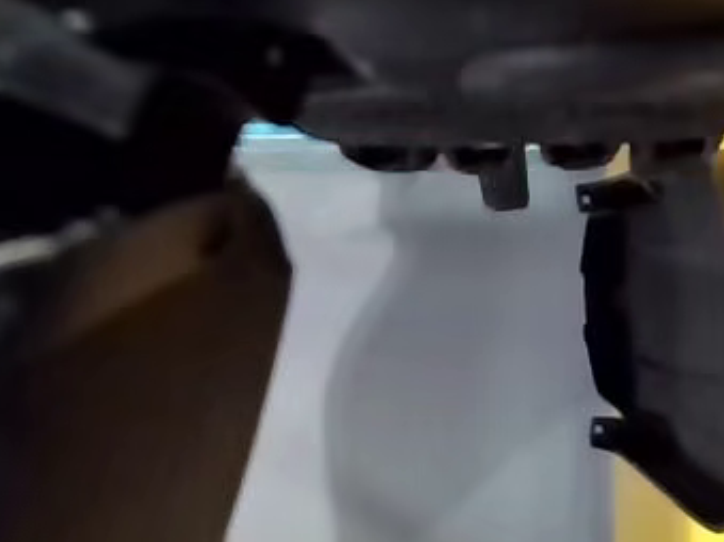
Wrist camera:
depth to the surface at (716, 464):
8.9 in
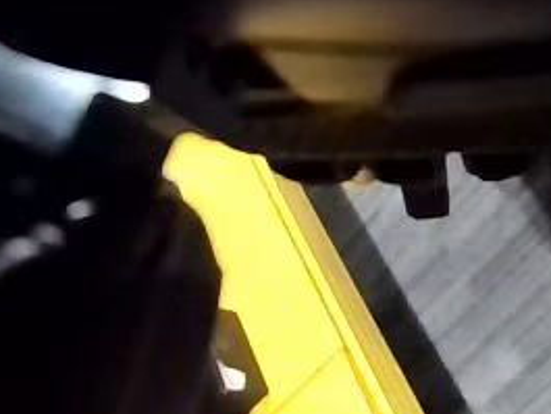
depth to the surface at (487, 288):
27.3 in
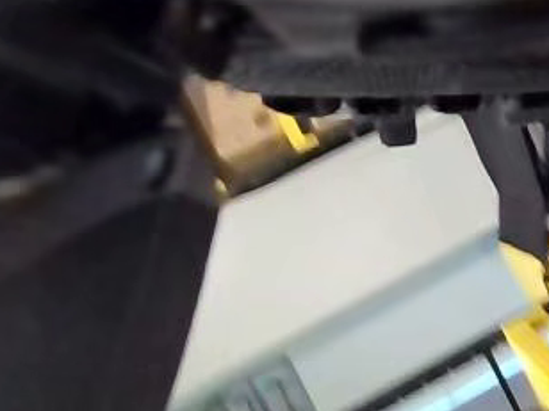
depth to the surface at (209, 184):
2.8 in
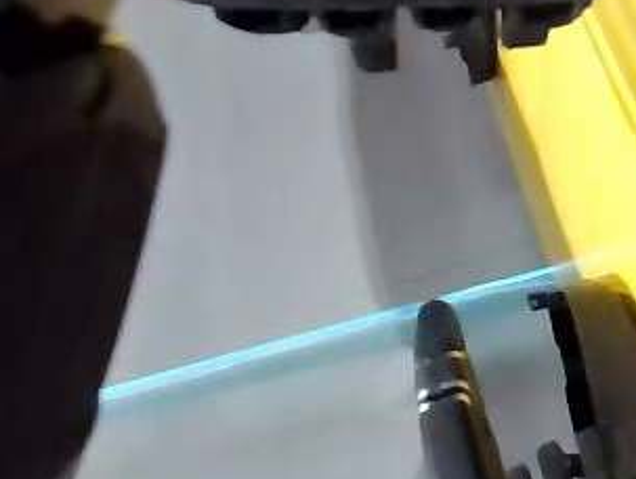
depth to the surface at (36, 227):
2.1 in
